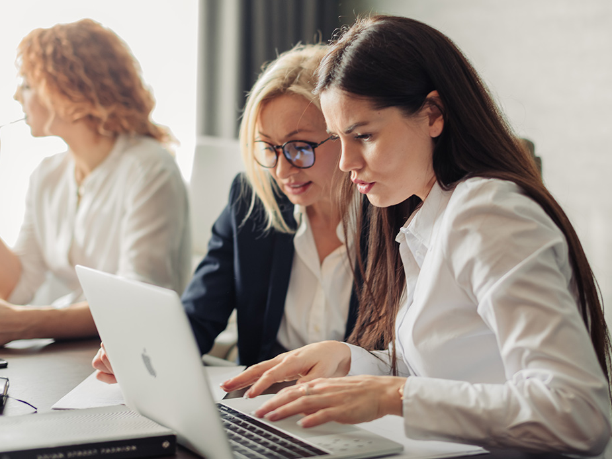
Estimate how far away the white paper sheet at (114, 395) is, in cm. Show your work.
Edge pixels: (56, 403), (226, 393)
Physical span ≈ 25.3 cm
Apparent span = √((226 - 56)² + (403 - 393)²) = 170 px
Focal length ≈ 660 px
Depth = focal length × physical span / apparent span = 660 × 25.3 / 170 = 98.2 cm
